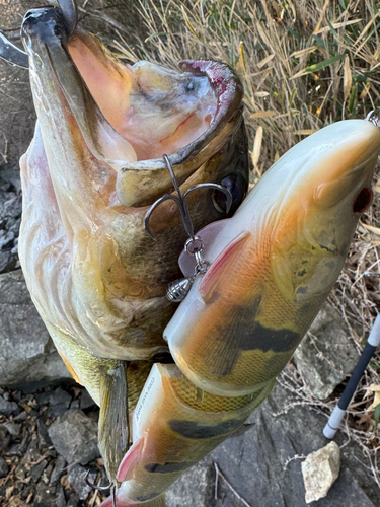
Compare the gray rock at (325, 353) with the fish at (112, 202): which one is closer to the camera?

The fish.

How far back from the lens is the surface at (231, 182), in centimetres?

Approximately 36.1cm.

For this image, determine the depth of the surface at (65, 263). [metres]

Approximately 0.379m.

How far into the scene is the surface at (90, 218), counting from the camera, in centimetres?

Approximately 35.5cm.

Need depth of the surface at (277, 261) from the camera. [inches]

Approximately 13.2in.

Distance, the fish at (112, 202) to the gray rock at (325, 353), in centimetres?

Approximately 63.6cm.

